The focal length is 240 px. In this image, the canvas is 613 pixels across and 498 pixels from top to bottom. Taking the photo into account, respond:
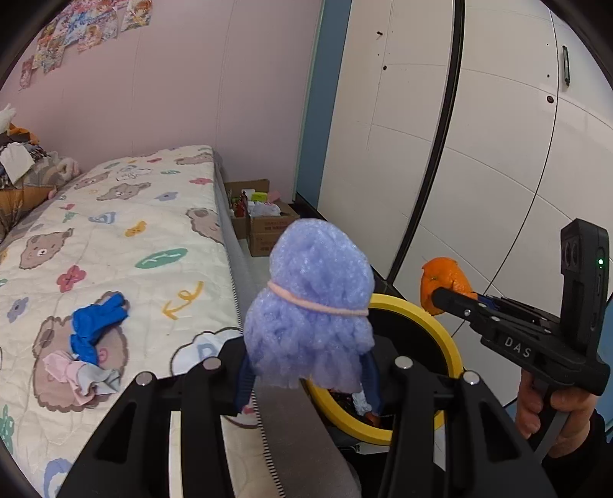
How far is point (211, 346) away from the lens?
0.26 m

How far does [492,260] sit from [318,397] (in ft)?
2.16

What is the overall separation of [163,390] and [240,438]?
0.17 m

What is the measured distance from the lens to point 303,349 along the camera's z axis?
0.08 metres

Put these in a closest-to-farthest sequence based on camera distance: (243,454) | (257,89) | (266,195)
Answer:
1. (243,454)
2. (257,89)
3. (266,195)

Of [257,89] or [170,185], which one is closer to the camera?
[170,185]

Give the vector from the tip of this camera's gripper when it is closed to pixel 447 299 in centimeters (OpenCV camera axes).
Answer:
(11.6, -0.2, 3.7)

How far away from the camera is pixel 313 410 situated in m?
0.24

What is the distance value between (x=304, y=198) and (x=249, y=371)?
170.3 centimetres

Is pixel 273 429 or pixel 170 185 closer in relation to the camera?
pixel 273 429

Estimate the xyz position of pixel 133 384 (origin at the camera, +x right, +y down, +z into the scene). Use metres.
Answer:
(-0.061, 0.044, 0.057)

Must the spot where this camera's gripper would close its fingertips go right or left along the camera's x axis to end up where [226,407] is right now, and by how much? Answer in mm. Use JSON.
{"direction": "left", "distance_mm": 26}

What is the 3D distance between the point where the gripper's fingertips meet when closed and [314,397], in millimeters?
188

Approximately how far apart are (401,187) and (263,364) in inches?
36.79

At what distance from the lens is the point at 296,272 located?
0.09m

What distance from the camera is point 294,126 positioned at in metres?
1.52

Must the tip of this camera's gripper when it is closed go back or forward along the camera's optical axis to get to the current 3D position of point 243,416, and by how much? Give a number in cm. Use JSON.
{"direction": "forward", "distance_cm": 7.1}

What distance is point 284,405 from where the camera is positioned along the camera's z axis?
0.787 feet

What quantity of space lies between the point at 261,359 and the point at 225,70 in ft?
5.50

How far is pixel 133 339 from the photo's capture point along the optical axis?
0.782 feet

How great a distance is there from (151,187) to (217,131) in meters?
0.88

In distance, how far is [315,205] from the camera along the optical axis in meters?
1.57

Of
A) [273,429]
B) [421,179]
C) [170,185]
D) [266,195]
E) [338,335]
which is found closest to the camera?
[338,335]

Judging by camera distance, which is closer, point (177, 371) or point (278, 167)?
point (177, 371)

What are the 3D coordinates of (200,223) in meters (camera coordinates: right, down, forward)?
(-0.244, -0.085, 0.499)

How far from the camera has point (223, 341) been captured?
0.895 ft

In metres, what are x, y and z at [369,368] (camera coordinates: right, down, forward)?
(0.024, 0.041, 0.080)
